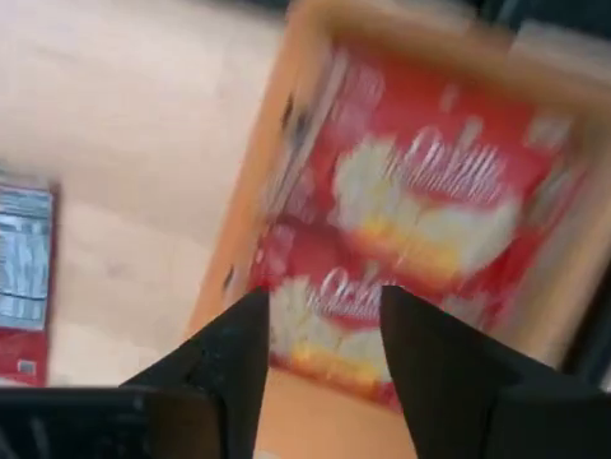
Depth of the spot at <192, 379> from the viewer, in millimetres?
about 59 mm
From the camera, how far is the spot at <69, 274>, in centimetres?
about 30.0 cm
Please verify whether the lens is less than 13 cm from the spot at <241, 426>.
yes
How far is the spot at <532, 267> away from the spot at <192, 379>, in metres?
about 0.249 m
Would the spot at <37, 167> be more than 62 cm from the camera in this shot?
no
